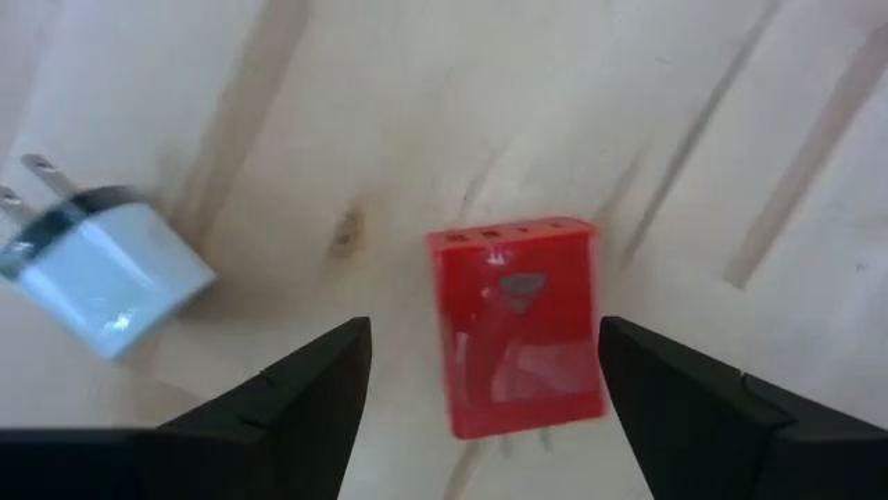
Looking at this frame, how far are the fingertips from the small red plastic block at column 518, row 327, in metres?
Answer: 0.009 metres
